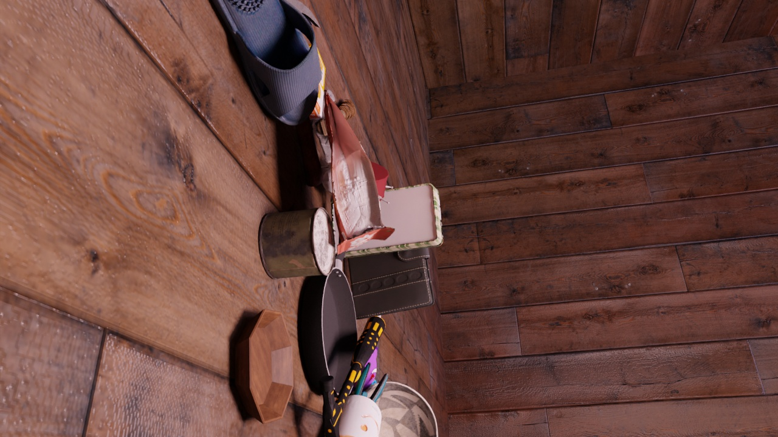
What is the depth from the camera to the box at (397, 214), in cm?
103.6
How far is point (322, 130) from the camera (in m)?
1.072
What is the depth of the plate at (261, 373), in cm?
64.3
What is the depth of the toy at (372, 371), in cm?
103.4
